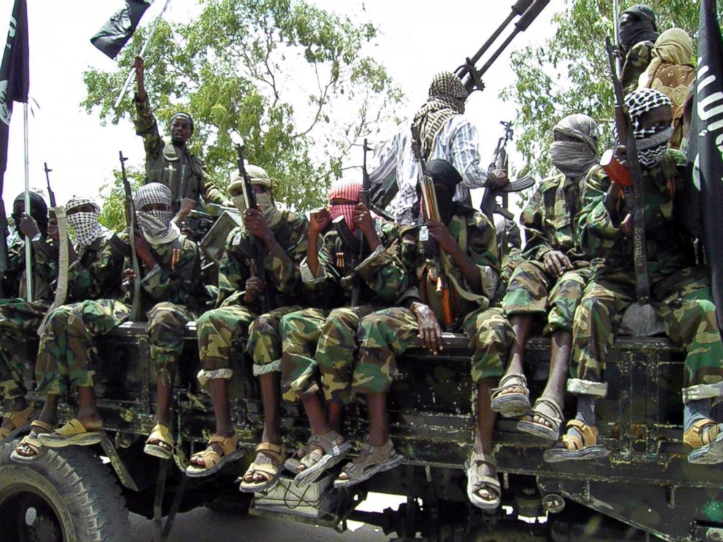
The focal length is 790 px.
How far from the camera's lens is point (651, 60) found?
494cm

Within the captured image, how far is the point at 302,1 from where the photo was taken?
57.8ft

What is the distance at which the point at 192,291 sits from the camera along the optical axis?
4816 mm

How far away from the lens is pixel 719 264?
3127 millimetres

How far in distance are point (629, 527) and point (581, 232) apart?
1.31 meters

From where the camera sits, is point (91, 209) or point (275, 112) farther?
point (275, 112)

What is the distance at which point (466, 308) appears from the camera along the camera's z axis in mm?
3771

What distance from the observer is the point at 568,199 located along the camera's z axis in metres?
4.26

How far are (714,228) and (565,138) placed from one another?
1286 millimetres

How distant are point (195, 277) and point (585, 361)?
2.58 metres

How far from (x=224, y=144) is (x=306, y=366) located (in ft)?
43.8

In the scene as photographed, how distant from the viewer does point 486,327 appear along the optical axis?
3.30 metres

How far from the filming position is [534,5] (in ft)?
19.2

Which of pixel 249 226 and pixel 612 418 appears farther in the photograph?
pixel 249 226

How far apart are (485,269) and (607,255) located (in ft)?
1.96

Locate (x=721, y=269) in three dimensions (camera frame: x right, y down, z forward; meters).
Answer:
(1.42, -0.01, 3.11)

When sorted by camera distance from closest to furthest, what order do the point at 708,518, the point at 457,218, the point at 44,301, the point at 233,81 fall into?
the point at 708,518
the point at 457,218
the point at 44,301
the point at 233,81

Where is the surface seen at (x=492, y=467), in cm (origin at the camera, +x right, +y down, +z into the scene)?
(54, 81, 325)

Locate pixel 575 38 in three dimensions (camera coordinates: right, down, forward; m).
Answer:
(3.41, -3.72, 12.57)

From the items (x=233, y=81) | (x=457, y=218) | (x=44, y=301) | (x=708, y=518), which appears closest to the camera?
(x=708, y=518)

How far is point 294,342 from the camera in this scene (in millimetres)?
3650

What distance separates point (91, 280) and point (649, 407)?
3.40 meters
